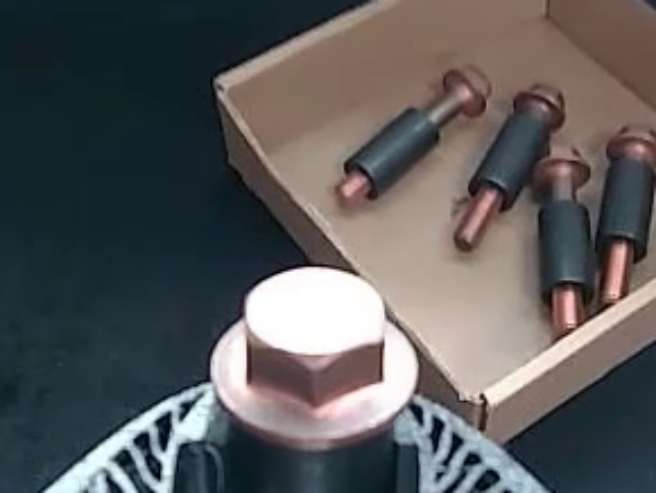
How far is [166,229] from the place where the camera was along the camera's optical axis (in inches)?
14.77

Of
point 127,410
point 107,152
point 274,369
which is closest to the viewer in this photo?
point 274,369

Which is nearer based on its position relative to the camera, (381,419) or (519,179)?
(381,419)

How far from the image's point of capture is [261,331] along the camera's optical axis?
11.2cm

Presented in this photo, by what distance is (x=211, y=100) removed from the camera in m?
0.413

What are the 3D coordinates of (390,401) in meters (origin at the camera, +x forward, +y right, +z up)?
(0.115, 0.007, -0.017)

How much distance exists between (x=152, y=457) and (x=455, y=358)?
22.9cm

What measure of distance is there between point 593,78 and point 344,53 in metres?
0.103

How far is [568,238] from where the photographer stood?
341mm

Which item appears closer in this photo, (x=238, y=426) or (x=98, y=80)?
(x=238, y=426)

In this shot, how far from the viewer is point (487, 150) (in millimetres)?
388

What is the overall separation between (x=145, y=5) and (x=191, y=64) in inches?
1.75

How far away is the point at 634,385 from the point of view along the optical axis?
1.088 ft

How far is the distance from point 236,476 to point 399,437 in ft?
0.064

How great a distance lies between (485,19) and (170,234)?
15.3 cm

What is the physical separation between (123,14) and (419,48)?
134 millimetres

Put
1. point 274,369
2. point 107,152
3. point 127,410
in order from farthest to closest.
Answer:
point 107,152 → point 127,410 → point 274,369

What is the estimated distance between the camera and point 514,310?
346 mm

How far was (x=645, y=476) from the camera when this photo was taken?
0.314 meters

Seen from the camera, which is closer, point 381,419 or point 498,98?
point 381,419

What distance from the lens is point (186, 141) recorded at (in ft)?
1.314

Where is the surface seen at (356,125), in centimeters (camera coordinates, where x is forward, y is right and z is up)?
(39.8, 1.1, 4.7)

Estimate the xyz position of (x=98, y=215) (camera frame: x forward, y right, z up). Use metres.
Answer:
(0.381, -0.085, 0.011)
